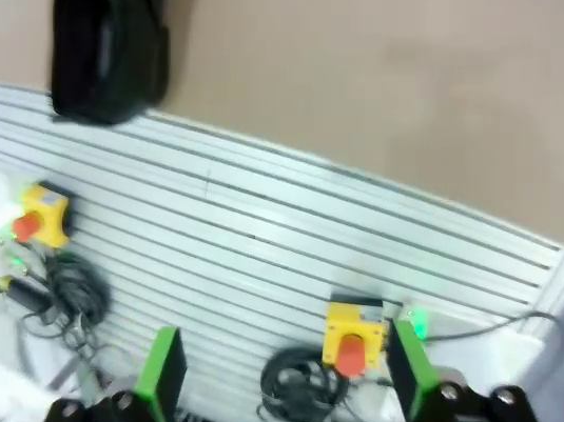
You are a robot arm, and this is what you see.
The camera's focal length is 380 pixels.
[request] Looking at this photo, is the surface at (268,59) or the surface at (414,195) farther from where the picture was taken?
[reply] the surface at (414,195)
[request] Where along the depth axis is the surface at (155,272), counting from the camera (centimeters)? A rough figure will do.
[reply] 57 cm
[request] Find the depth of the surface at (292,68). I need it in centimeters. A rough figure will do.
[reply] 27 cm
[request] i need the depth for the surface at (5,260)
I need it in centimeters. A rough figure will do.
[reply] 55 cm
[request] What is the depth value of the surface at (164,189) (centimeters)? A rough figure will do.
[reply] 50 cm
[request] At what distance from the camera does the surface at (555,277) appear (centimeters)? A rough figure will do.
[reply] 43 cm
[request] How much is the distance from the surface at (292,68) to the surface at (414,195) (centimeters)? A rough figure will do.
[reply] 23 cm
